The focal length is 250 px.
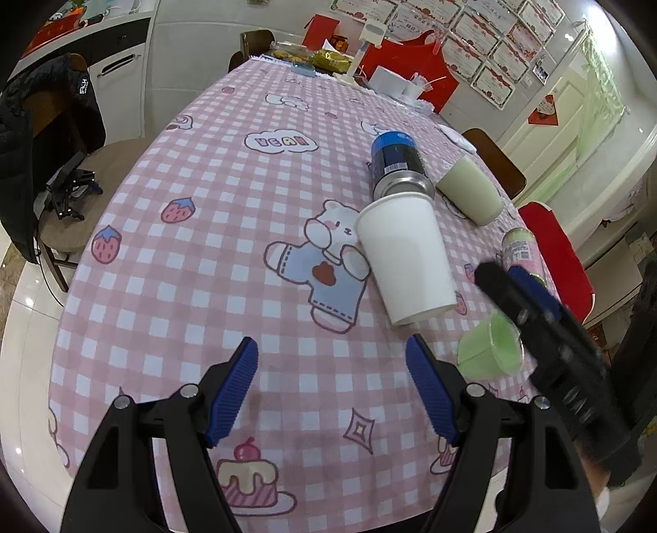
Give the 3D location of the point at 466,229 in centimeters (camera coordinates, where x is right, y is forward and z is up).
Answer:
(20.7, 34.3, 6.9)

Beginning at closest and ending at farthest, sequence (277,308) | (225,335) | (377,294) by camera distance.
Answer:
1. (225,335)
2. (277,308)
3. (377,294)

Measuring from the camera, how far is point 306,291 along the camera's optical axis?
0.18 m

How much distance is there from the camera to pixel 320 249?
0.676 ft

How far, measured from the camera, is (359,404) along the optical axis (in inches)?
5.91

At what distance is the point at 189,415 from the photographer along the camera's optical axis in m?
0.06

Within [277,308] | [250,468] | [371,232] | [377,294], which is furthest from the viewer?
[377,294]

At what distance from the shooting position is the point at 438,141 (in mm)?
578

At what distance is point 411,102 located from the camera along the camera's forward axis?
66.5 centimetres

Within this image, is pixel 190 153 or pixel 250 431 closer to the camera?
pixel 250 431

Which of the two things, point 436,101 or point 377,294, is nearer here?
point 377,294

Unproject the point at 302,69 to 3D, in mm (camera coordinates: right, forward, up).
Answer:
(-73, 489, 526)

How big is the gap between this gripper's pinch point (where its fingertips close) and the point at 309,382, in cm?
3.8

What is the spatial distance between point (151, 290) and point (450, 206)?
40.1 cm

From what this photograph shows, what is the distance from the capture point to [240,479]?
98mm

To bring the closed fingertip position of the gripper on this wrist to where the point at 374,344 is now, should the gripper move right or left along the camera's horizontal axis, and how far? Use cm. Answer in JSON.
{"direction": "right", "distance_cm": 3.2}

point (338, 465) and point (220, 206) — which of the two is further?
point (220, 206)

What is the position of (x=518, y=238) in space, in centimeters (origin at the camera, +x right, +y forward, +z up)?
(29.1, 31.1, 5.6)

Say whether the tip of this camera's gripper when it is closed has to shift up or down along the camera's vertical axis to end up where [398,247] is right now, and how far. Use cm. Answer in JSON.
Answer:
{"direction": "up", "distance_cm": 5.3}

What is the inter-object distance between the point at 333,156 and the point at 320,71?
547 millimetres

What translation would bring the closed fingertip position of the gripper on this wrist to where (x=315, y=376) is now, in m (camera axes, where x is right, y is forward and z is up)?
(-0.009, 0.019, -0.030)

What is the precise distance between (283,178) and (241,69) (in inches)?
16.20

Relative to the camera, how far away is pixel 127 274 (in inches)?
5.09

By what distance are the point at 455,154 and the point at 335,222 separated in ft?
1.83

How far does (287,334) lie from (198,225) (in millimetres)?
107

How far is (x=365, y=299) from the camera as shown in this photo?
7.81 inches

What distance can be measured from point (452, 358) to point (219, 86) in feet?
1.67
